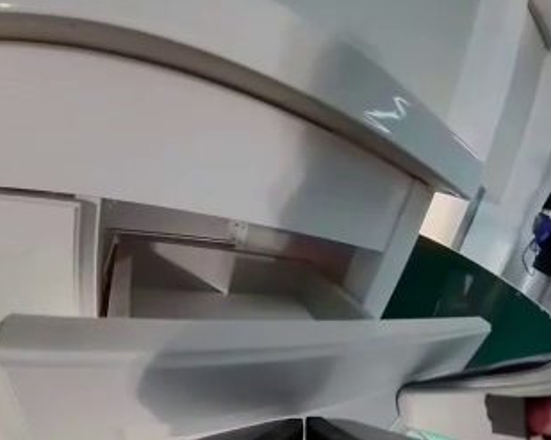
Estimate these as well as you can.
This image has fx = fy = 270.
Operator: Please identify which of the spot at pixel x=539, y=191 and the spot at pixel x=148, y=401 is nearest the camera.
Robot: the spot at pixel x=148, y=401
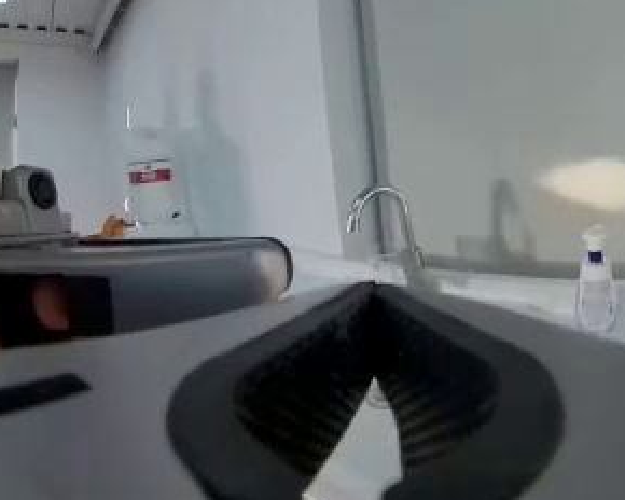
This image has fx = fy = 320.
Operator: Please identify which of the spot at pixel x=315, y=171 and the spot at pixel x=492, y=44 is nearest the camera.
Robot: the spot at pixel x=492, y=44
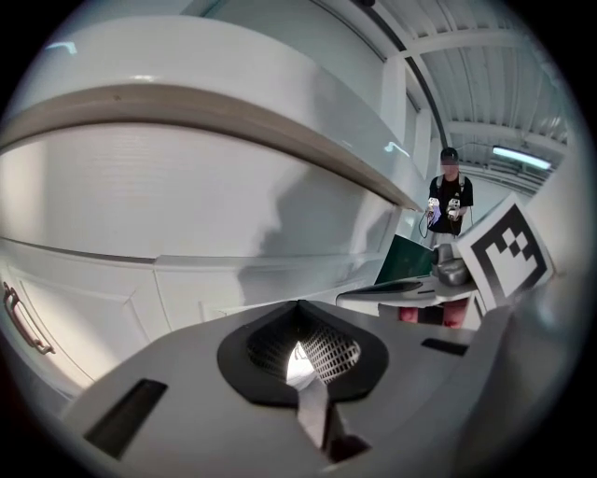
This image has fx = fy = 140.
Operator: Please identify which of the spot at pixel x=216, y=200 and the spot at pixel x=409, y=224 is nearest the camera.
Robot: the spot at pixel x=216, y=200
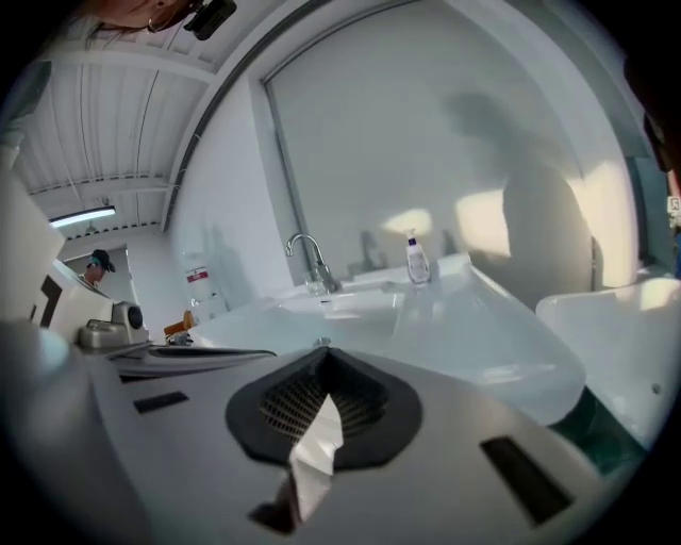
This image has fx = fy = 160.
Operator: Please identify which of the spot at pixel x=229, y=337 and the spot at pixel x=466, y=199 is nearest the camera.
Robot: the spot at pixel x=229, y=337
